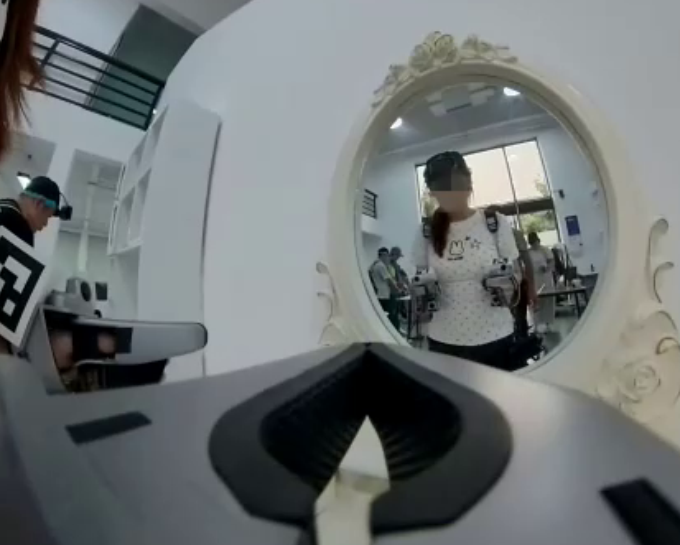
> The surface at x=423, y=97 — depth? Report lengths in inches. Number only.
16.1
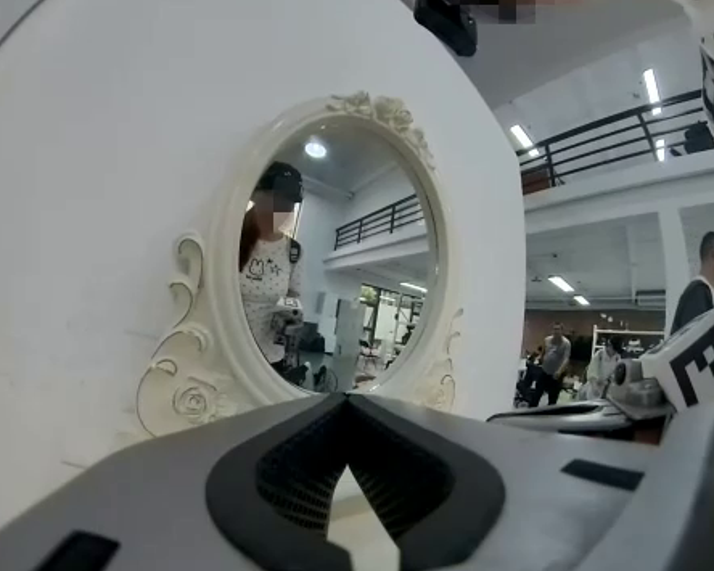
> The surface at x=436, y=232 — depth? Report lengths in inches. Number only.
23.4
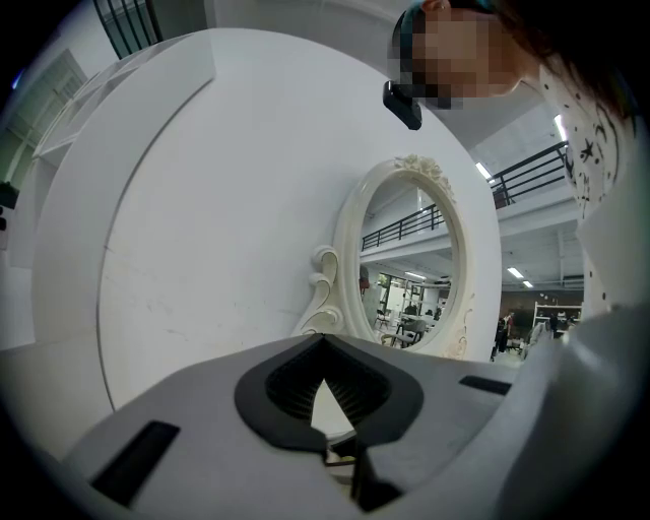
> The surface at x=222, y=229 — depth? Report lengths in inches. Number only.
13.0
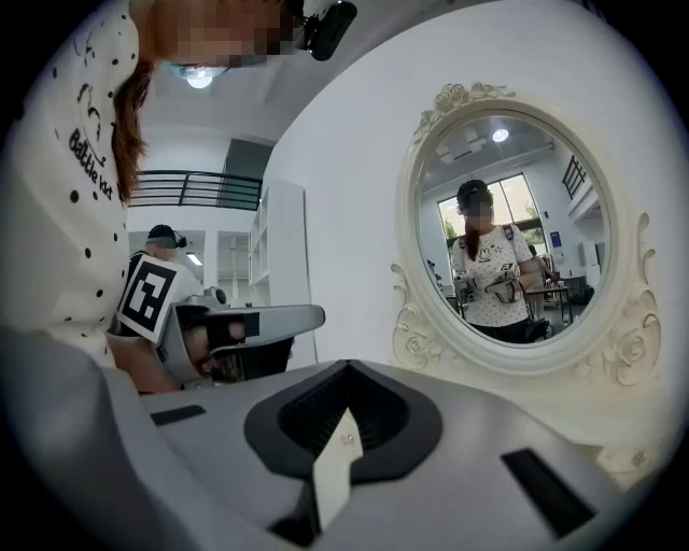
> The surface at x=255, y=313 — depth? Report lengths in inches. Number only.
4.5
